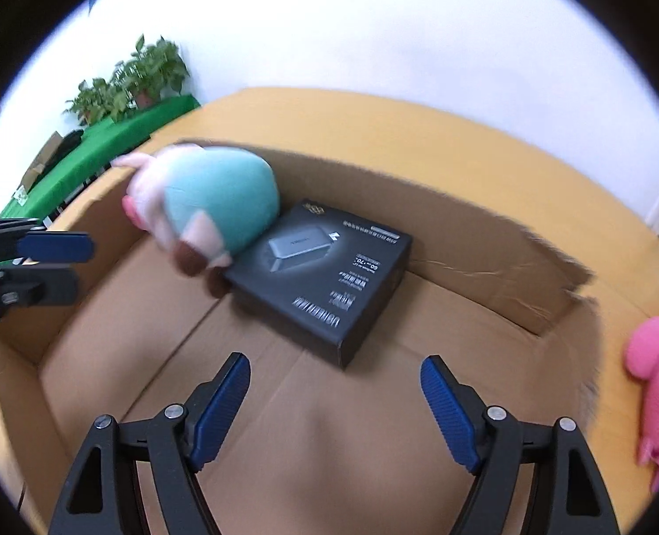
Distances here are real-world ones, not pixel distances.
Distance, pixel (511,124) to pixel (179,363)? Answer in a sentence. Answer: Between pixel (511,124) and pixel (179,363), the distance is 30.3 inches.
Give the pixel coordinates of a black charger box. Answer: (325,277)
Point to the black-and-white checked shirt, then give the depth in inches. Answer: I'd need a view that shows the black-and-white checked shirt, and this one doesn't.
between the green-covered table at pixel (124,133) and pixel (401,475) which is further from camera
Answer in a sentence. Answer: Between the green-covered table at pixel (124,133) and pixel (401,475), the more distant from the lens is the green-covered table at pixel (124,133).
